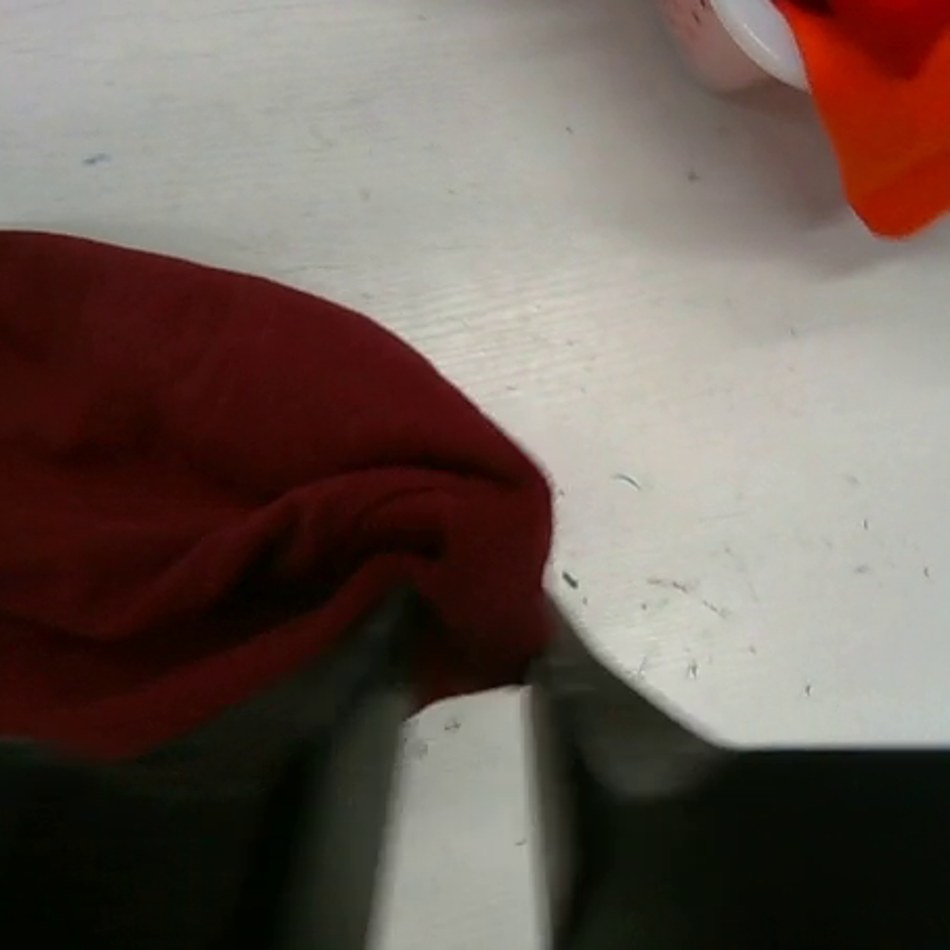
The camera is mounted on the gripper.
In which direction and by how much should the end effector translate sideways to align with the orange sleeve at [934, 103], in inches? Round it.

right: 5 in

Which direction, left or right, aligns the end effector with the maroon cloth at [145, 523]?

left

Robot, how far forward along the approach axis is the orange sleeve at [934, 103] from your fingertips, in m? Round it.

0.15 m

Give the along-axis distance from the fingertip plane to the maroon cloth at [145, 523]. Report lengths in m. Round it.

0.08 m

